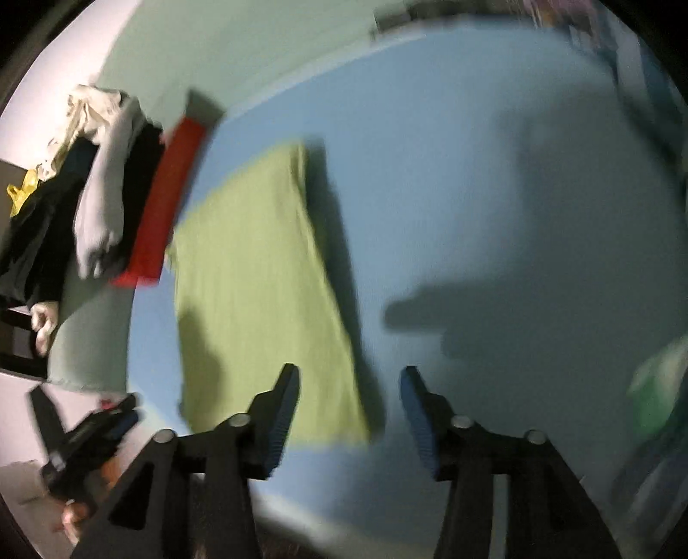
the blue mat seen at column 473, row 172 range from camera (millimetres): 156
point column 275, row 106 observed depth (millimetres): 318
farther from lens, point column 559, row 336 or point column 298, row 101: point column 298, row 101
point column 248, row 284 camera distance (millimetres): 247
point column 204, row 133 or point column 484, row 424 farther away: point column 204, row 133
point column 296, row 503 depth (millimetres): 188
